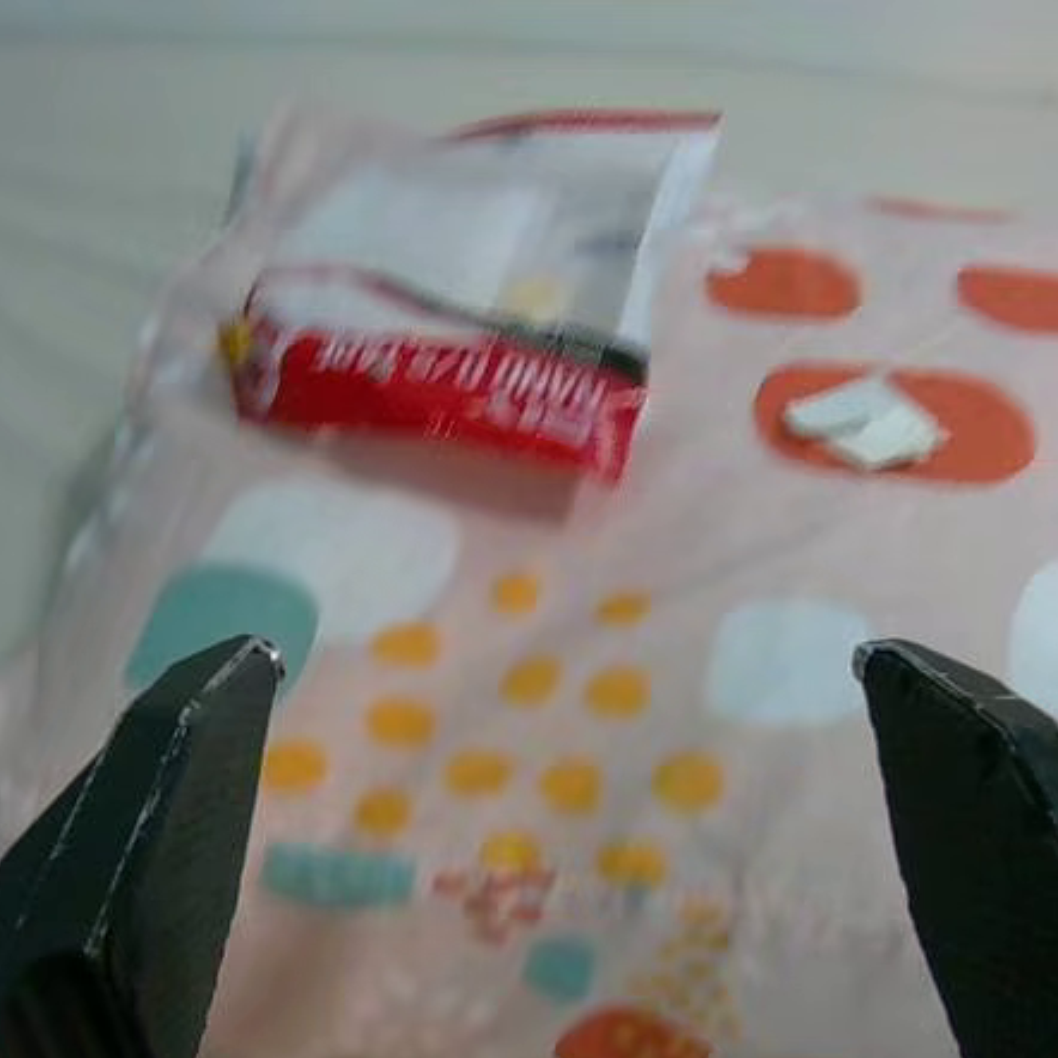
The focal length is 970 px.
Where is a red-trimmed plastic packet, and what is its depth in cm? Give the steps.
Location: (458, 293)
Edge pixels: (284, 234), (652, 296)
Apparent span = √((652 - 284)² + (296 - 234)²) = 373 px
True span ≈ 12.1 cm
Distance from the camera = focal length × true span / apparent span = 970 × 12.1 / 373 = 31.5 cm
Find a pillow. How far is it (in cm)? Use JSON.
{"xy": [575, 843], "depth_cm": 23.7}
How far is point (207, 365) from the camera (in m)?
0.30
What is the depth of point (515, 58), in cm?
82.0
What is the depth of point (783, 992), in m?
0.23
